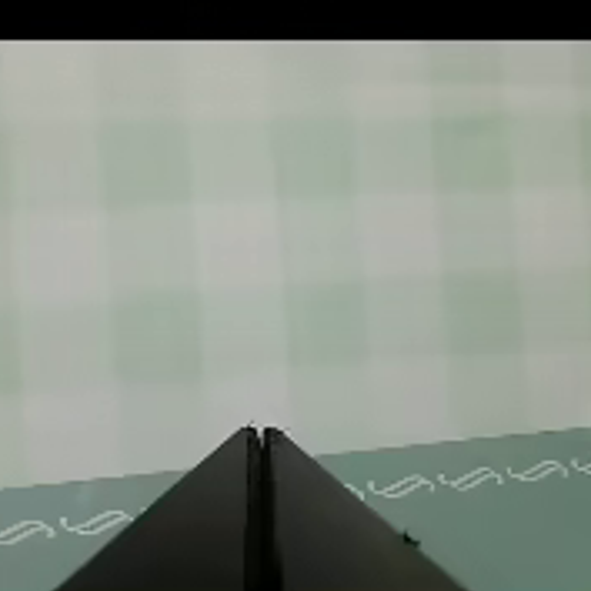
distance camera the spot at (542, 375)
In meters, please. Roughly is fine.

0.40 m.

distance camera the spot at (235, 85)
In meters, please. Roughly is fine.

0.38 m.

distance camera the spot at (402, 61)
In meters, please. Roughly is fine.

0.40 m.

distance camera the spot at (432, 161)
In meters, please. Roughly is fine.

0.39 m.

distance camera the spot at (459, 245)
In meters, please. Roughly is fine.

0.39 m.

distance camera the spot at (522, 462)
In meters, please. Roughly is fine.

0.39 m.

